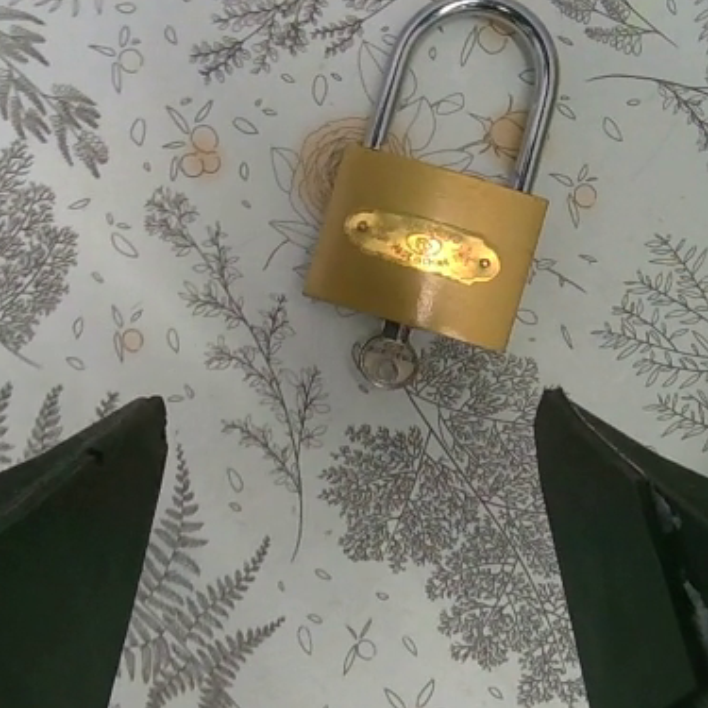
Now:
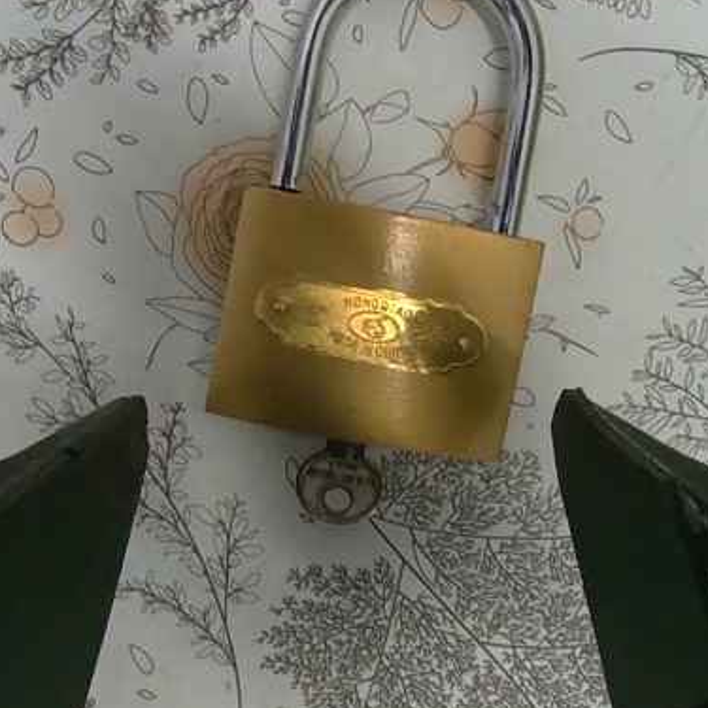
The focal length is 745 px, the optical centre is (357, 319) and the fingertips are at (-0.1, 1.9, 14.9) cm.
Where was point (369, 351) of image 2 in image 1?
[419, 261]
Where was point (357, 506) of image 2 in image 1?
[400, 377]
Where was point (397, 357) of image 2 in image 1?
[438, 268]
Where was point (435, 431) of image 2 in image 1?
[460, 325]
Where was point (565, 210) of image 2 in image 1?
[569, 185]
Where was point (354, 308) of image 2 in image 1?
[411, 230]
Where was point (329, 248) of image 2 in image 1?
[398, 188]
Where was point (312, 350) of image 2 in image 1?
[380, 256]
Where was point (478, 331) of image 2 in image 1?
[496, 257]
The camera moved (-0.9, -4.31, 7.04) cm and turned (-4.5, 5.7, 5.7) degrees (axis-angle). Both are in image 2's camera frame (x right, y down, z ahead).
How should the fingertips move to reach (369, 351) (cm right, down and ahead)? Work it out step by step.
In image 1: (419, 261)
Lens distortion: small
Without the rotation = (419, 261) rotated by (4.5, -5.7, -5.7) degrees = (336, 200)
Parallax in y = 200 - 351 = -151 px
Pixels from centre = 200 - 319 = -119 px
Depth = (focal length * move down - pixels from centre * move ahead) / parallax = (745 * (-4.31) - (-119) * 7.04) / (-151) = (-3210.95 - (-837.76)) / (-151) = -2373.19 / (-151) = 15.7 cm
Right of the camera = (x - centre x) * depth / focal length = (369 - 357) * 15.7 / 745 = 0.3 cm
Down from the camera = (y - centre y) * depth / focal length = (351 - 319) * 15.7 / 745 = 0.7 cm
Offset = (right, down, depth) - fingertips = (0.3, 0.7, 15.7) - (-0.1, 1.9, 14.9) = (0.4, -1.2, 0.8) cm
Would closing now pinch that exact spot? maybe
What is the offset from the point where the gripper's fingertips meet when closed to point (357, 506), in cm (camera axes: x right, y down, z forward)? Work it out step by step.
In image 1: (400, 377)
Lens distortion: small
Without the rotation = (400, 377) rotated by (4.5, -5.7, -5.7) degrees = (329, 318)
Parallax in y = 318 - 506 = -188 px
Pixels from centre = 318 - 319 = -1 px
Depth = (focal length * move down - pixels from centre * move ahead) / parallax = (745 * (-4.31) - (-1) * 7.04) / (-188) = (-3210.95 - (-7.04)) / (-188) = -3203.91 / (-188) = 17.0 cm
Right of the camera = (x - centre x) * depth / focal length = (357 - 357) * 17.0 / 745 = 0.0 cm
Down from the camera = (y - centre y) * depth / focal length = (506 - 319) * 17.0 / 745 = 4.3 cm
Offset = (right, down, depth) - fingertips = (0.0, 4.3, 17.0) - (-0.1, 1.9, 14.9) = (0.1, 2.4, 2.1) cm
Would closing now pinch that exact spot? no
